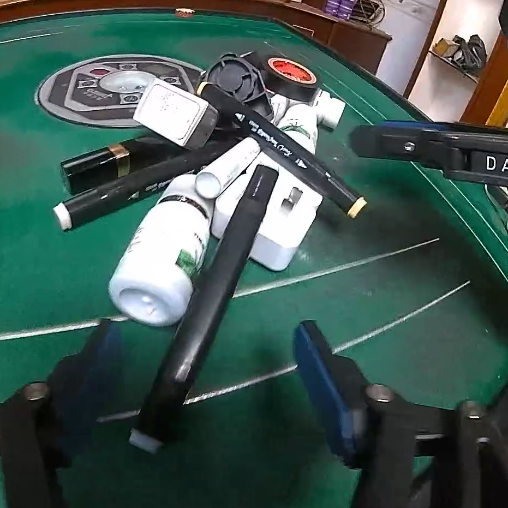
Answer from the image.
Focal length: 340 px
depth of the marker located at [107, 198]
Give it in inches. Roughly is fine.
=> 7 in
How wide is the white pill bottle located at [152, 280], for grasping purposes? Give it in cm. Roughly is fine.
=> 3 cm
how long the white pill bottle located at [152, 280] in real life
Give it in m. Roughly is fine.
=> 0.07 m
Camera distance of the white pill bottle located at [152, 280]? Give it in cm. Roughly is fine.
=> 13 cm
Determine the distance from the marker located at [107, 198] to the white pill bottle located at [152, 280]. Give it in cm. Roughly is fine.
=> 8 cm
